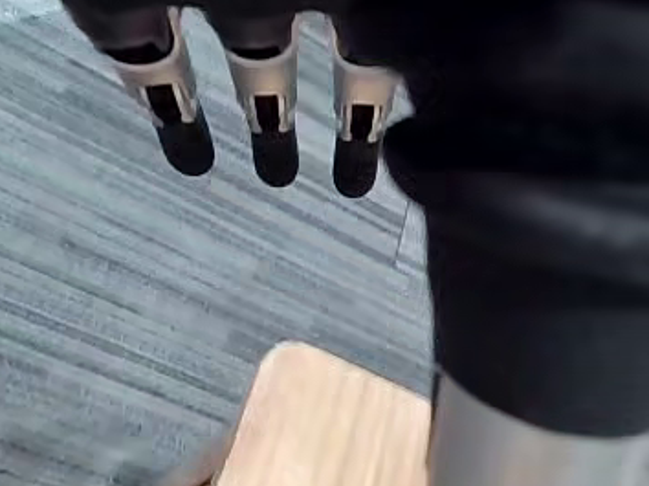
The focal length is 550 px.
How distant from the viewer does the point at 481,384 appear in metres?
0.062

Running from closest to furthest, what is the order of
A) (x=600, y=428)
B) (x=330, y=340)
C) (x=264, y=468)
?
(x=600, y=428)
(x=264, y=468)
(x=330, y=340)

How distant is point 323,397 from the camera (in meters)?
0.193

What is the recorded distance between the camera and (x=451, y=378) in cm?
6.5

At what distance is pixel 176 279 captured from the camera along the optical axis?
692 millimetres

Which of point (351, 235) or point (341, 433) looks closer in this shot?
point (341, 433)

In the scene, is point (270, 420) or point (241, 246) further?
point (241, 246)

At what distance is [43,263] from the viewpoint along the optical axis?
638 mm

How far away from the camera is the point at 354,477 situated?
0.598ft

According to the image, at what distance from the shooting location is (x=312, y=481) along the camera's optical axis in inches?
6.95

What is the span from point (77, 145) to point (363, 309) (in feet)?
1.427

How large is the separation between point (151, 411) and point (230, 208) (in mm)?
296

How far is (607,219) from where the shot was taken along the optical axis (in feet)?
0.160

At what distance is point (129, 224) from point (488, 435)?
693 mm

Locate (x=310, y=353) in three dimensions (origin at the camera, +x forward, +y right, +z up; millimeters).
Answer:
(199, -5, -40)

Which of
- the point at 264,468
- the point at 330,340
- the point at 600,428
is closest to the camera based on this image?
the point at 600,428

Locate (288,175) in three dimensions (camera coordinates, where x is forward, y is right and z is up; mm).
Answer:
(181, -12, 22)

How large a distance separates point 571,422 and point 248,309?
66.8 cm

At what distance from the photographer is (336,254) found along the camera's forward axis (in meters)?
0.809

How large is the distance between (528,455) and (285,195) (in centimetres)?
77.0

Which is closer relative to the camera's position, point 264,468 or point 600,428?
point 600,428

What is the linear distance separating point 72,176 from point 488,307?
73.4cm

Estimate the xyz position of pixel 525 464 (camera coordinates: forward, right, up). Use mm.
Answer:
(64, 24, -27)
